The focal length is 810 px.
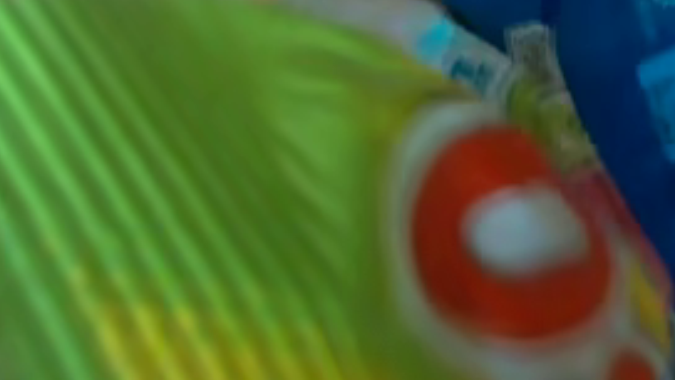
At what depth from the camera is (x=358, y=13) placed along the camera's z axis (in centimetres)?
16.4

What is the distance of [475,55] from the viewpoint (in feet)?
0.516

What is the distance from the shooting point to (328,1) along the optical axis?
169 millimetres

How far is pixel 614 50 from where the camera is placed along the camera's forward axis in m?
0.155

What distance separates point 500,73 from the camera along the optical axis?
0.514 feet

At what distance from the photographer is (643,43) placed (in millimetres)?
152
